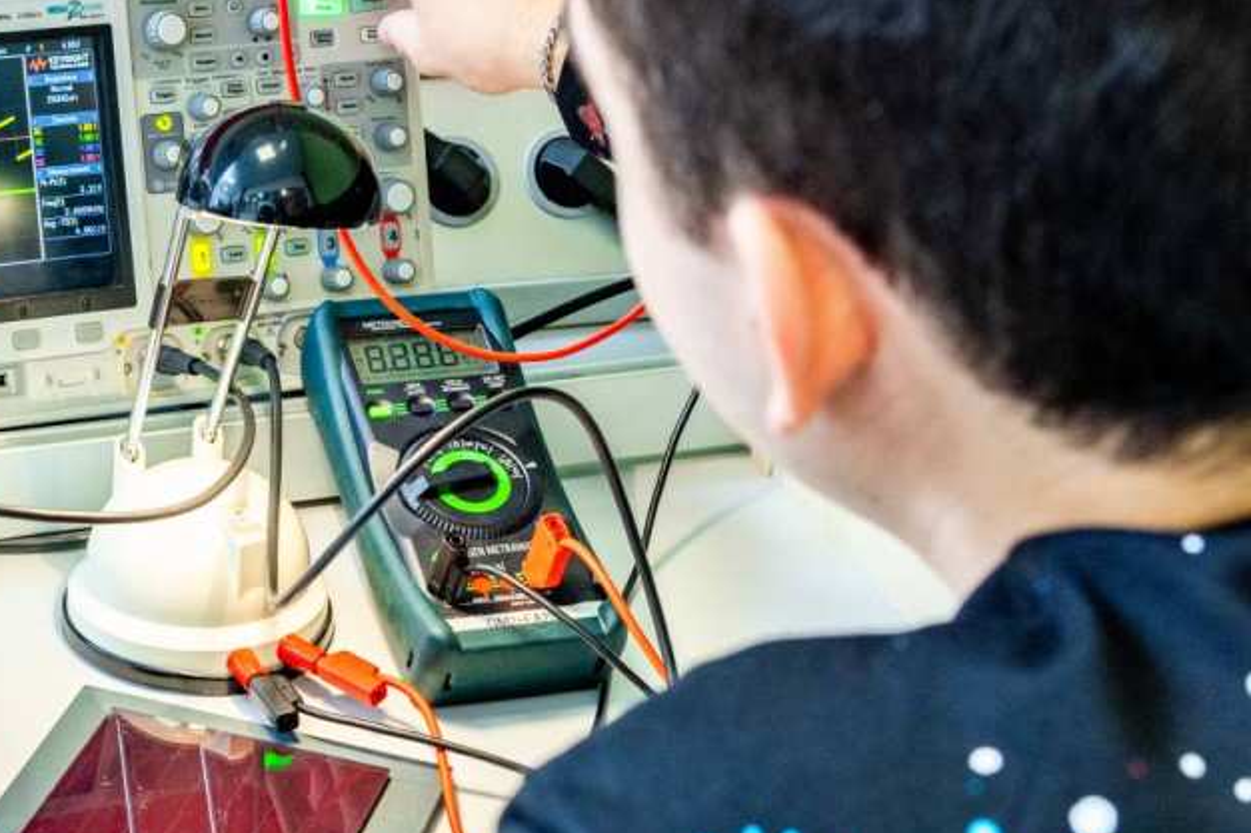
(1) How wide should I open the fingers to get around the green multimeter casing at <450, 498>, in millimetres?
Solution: Roughly 87 millimetres
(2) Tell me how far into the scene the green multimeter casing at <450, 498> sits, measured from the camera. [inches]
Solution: Roughly 55.9 inches
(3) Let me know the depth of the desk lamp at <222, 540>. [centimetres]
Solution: Roughly 138.2 centimetres
